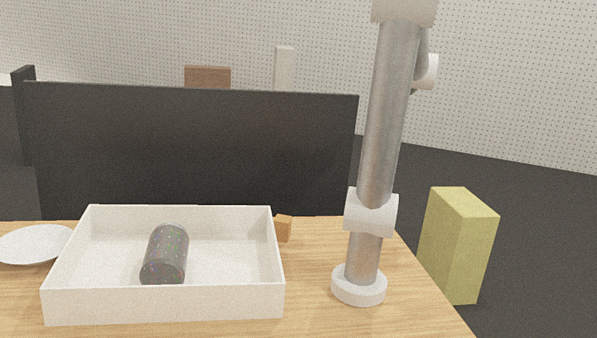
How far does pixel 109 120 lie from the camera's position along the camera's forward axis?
135.2 cm

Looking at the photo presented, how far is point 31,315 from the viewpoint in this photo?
30.72 inches

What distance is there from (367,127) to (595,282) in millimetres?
2183

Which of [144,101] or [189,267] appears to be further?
[144,101]

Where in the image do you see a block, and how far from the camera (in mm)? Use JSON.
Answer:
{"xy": [282, 227], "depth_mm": 1055}

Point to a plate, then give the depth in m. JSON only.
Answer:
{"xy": [34, 244], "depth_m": 0.968}

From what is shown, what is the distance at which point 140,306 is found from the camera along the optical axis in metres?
0.772

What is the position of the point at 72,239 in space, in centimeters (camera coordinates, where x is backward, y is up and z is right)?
(-88.1, -13.7, -43.7)

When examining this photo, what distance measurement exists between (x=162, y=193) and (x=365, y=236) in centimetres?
85.0

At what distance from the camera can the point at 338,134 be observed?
1.511 m

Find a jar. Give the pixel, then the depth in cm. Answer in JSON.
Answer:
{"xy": [165, 255], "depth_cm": 83.1}

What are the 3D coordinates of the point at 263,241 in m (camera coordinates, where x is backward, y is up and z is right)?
(-1.059, -0.170, -0.081)

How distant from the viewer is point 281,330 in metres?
0.797

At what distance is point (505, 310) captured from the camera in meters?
2.032

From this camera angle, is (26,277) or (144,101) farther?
(144,101)

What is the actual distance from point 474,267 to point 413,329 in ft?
4.181

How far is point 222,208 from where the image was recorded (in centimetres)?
105.2

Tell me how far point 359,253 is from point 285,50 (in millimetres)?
1955

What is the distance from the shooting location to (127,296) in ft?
2.496
